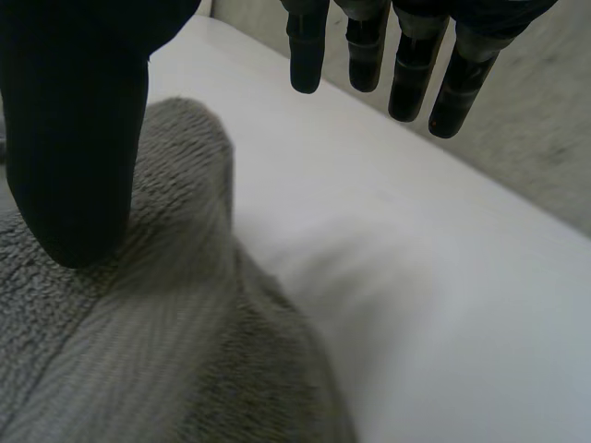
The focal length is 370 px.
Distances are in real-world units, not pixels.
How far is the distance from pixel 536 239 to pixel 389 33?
1.288 ft

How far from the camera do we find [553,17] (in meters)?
0.451

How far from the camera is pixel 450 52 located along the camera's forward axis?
0.542 metres

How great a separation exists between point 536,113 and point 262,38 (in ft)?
1.824

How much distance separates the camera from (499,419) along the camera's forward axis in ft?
0.779

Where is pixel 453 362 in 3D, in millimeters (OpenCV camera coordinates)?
(116, 104, 260)

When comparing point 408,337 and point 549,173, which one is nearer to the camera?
point 408,337

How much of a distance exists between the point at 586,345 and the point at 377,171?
0.845ft

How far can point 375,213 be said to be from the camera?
1.198 feet

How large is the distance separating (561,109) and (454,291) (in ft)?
1.089

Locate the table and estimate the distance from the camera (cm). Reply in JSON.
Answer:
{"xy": [444, 277], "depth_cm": 32.3}

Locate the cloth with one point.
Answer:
(138, 351)

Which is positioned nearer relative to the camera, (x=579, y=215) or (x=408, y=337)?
(x=408, y=337)

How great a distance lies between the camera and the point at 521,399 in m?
0.252

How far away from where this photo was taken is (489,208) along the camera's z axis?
0.461 meters

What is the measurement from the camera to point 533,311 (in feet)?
1.059

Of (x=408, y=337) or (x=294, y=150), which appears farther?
(x=294, y=150)

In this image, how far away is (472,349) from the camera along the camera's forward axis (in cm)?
27.2

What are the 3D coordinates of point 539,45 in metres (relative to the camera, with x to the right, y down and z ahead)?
(0.321, -0.224, 0.467)
